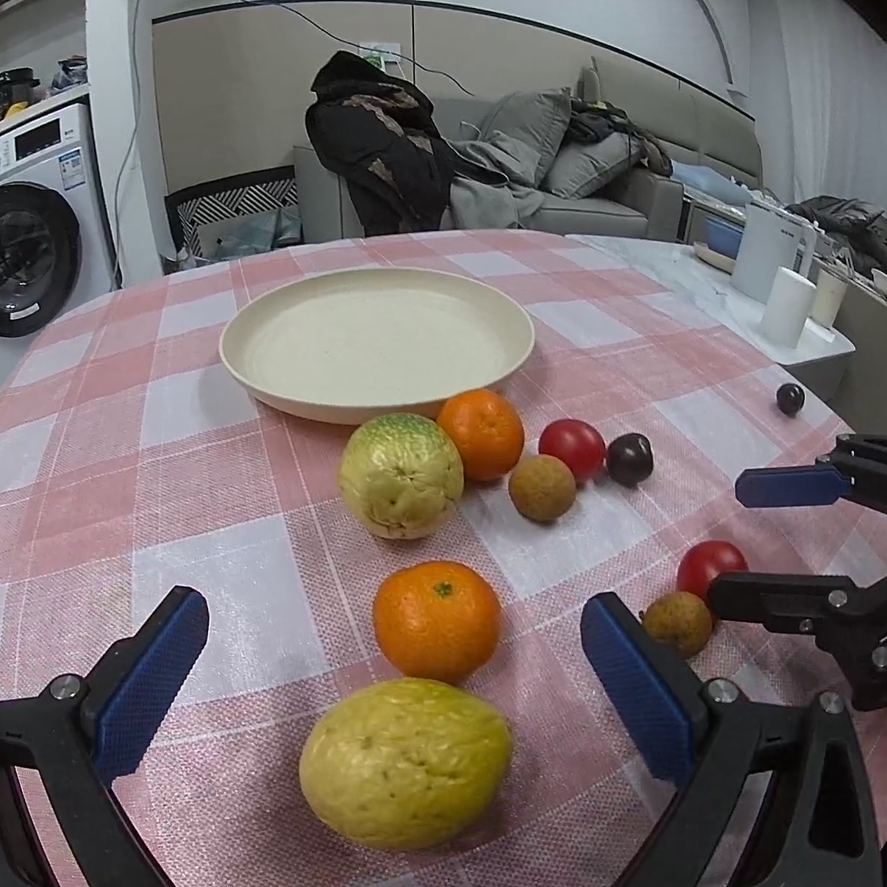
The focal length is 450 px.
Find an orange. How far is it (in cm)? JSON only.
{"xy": [436, 620], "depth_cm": 14.1}
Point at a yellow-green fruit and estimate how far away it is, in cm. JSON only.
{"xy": [405, 762], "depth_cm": 9.1}
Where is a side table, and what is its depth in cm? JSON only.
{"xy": [699, 295], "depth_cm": 78.3}
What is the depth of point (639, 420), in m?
0.277
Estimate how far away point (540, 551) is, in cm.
20.2
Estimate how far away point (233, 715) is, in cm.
14.6
